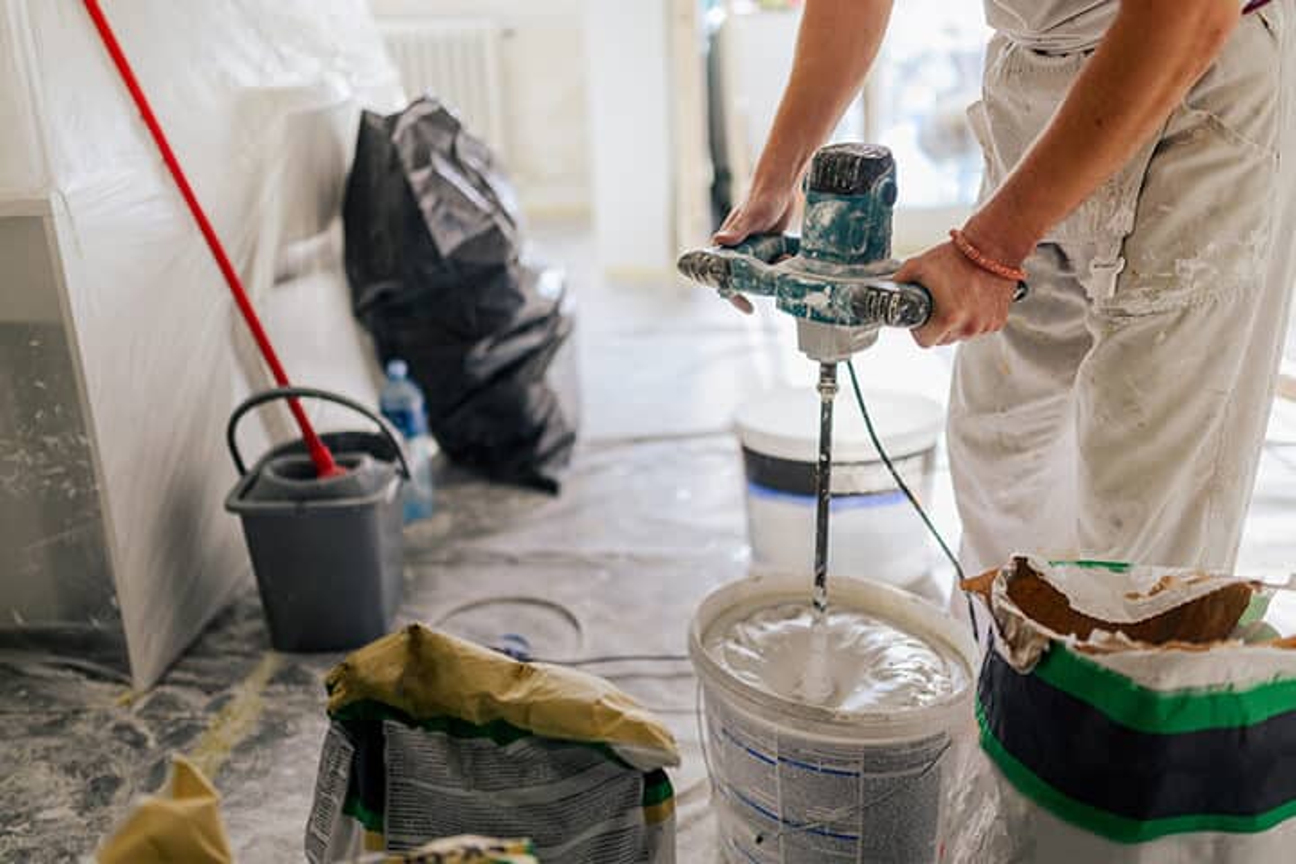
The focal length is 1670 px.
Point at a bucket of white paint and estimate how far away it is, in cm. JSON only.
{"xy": [854, 481], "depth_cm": 280.3}
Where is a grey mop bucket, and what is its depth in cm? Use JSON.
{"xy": [323, 531], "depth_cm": 270.4}
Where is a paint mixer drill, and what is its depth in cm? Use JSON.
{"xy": [827, 285], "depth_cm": 196.9}
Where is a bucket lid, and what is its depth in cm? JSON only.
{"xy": [850, 434], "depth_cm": 282.1}
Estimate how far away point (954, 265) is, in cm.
197.4
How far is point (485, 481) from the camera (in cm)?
348.4
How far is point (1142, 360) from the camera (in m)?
2.057
